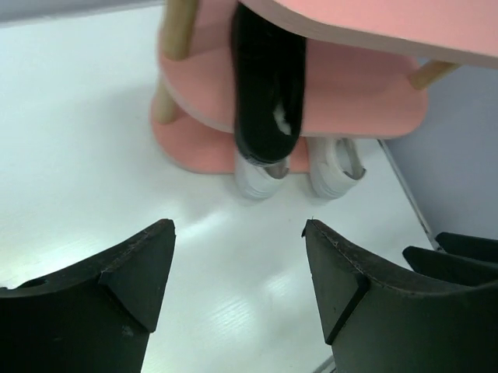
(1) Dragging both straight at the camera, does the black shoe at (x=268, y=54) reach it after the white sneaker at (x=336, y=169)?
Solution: no
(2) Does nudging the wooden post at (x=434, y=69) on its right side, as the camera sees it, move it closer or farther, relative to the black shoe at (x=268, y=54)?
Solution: closer
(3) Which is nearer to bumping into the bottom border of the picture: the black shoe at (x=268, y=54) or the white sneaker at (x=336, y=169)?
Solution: the white sneaker
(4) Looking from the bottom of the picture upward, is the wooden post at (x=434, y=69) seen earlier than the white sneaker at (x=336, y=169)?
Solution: no
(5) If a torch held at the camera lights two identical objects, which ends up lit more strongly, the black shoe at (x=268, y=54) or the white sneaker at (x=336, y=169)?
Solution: the black shoe
